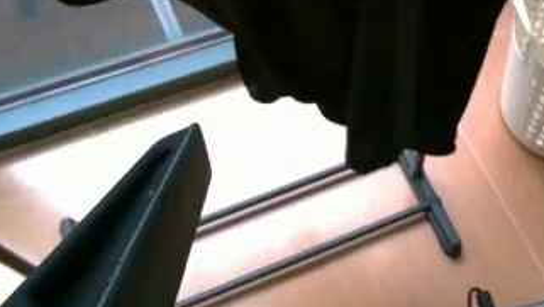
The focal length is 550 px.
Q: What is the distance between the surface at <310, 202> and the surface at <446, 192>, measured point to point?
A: 1.1 feet
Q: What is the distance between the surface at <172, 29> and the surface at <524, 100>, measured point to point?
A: 2.8 feet
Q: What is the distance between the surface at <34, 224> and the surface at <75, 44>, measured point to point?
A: 1.4 feet
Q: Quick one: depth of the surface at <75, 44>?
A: 4.5 feet
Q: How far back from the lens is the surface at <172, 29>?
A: 4.7 feet
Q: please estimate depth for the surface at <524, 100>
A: 3.7 feet
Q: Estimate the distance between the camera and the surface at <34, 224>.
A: 4.5 feet
